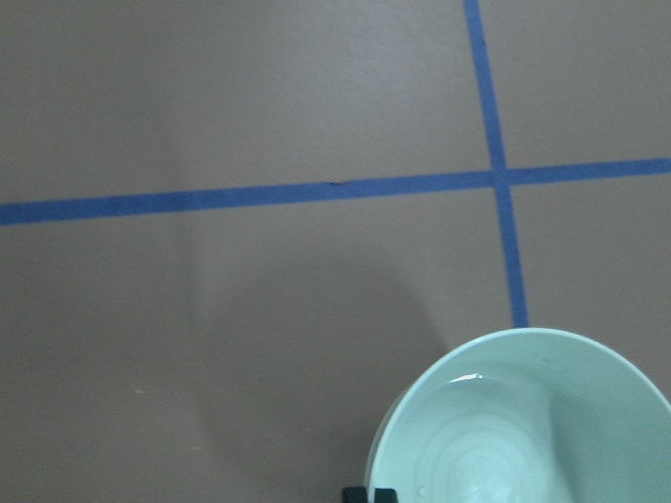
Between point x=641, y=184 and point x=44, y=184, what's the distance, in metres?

0.329

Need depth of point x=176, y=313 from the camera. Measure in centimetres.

23.0

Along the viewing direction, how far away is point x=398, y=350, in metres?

0.252

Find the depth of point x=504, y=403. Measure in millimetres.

236

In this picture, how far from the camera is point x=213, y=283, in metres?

0.235

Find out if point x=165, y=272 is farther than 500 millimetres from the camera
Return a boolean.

false

